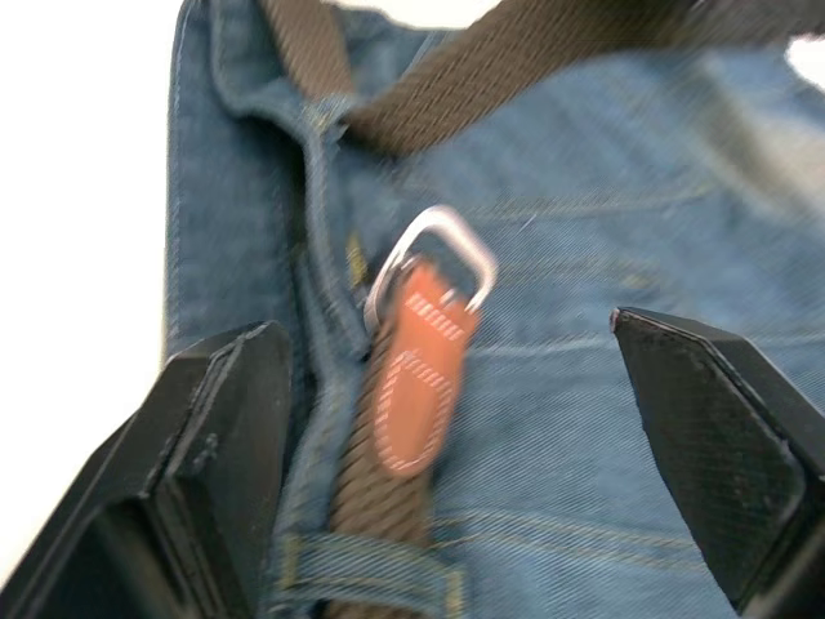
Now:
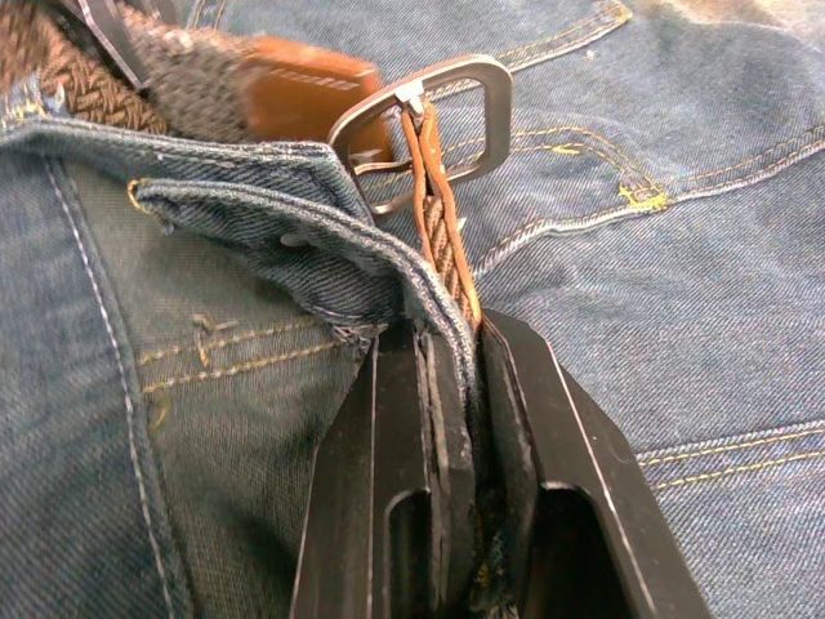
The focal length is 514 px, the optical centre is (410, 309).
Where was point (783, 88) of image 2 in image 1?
[823, 272]
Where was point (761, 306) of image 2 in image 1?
hidden
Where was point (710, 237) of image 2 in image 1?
hidden
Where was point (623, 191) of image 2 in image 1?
hidden
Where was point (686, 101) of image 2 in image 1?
[740, 266]
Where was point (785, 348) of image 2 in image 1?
hidden
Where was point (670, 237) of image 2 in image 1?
hidden
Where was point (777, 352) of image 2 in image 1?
hidden
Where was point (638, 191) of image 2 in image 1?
hidden
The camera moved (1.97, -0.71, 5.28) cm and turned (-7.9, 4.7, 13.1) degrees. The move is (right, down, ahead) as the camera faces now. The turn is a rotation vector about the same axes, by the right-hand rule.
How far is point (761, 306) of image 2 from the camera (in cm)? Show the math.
Match in image 1: hidden, so can't triangulate
Estimated depth ≈ 14.3 cm
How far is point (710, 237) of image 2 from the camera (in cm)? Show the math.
Match in image 1: hidden, so can't triangulate
Estimated depth ≈ 15.4 cm
